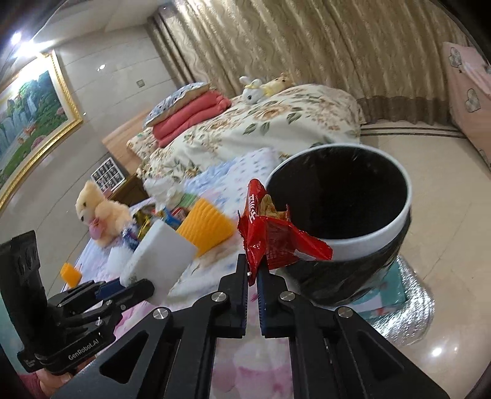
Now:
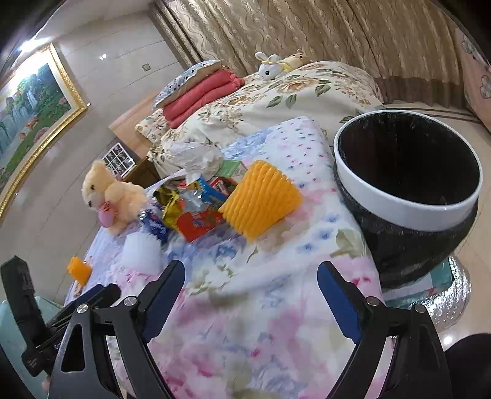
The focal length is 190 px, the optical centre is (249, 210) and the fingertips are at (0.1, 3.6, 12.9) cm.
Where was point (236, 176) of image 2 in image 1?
[193, 207]
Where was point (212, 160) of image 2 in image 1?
[173, 195]
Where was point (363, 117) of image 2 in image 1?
[303, 154]
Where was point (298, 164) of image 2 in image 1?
[244, 198]
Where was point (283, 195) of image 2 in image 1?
[216, 226]
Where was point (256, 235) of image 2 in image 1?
[199, 255]
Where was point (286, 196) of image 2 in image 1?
[218, 227]
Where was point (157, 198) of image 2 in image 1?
[136, 219]
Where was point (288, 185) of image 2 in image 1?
[220, 219]
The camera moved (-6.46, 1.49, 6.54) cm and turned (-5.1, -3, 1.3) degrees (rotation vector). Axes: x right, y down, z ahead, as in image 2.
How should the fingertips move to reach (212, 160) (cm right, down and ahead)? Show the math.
Same point in image 1: (173, 195)
Lens distortion: too large to triangulate
Estimated depth ≈ 24.5 cm
Right of the camera ≈ -5.0 cm
Down from the camera ≈ -6.7 cm
From the fingertips = (right, down, depth) - fingertips = (-5.0, -6.7, 24.5) - (0.1, 3.6, 12.9) = (-5.1, -10.3, 11.6) cm
Between the fingers? no
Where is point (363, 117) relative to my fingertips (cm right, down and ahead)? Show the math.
Same point in image 1: (303, 154)
Lens distortion: too large to triangulate
Estimated depth ≈ 21.5 cm
Right of the camera ≈ 16.7 cm
Down from the camera ≈ -13.6 cm
From the fingertips = (right, down, depth) - fingertips = (16.7, -13.6, 21.5) - (0.1, 3.6, 12.9) = (16.6, -17.2, 8.6) cm
Between the fingers? no
